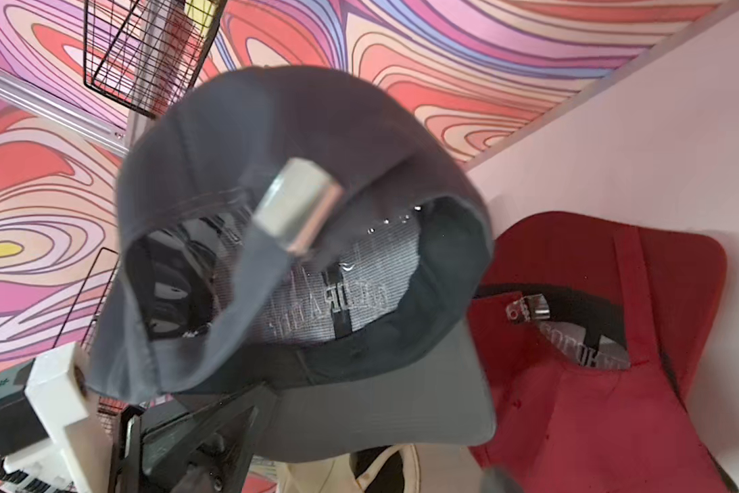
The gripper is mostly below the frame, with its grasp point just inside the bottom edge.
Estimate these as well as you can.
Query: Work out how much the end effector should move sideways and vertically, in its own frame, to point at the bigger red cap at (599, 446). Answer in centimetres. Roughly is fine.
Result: Move 16 centimeters right and 16 centimeters down.
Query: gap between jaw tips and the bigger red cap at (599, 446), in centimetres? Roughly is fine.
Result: I'd put it at 27 centimeters.
